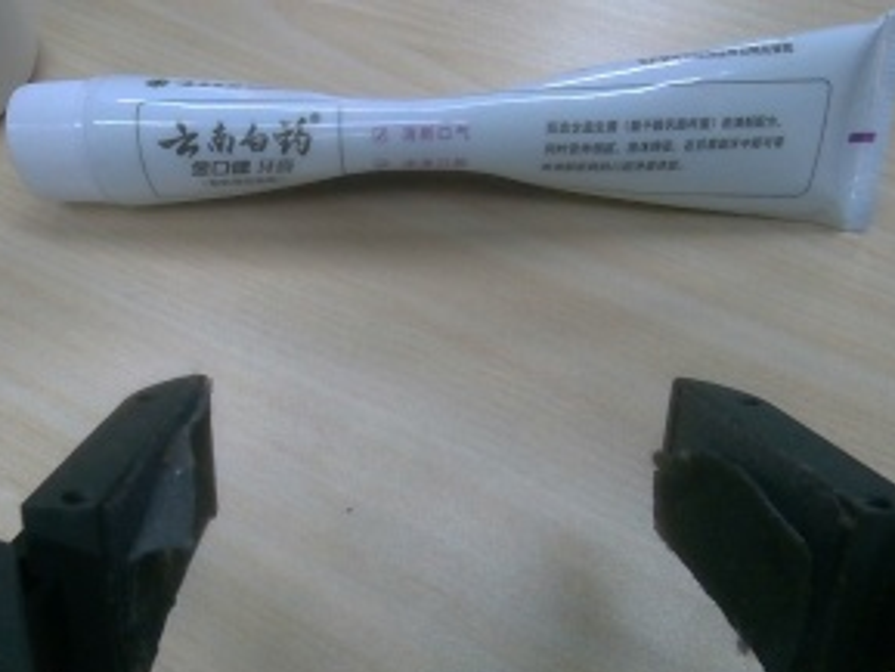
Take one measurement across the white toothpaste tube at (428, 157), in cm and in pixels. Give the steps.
Physical size ≈ 19.7 cm
Edge pixels: (36, 191), (891, 118)
Size in the image = √((891 - 36)² + (191 - 118)²) = 858 px
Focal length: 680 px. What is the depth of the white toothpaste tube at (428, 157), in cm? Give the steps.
Distance from the camera = focal length × physical size / size in the image = 680 × 19.7 / 858 = 15.6 cm
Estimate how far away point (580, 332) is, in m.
0.150
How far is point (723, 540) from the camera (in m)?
0.079
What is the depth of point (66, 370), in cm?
14.7
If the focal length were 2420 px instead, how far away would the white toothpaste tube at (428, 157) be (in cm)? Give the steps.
Distance from the camera = focal length × physical size / size in the image = 2420 × 19.7 / 858 = 55.6 cm
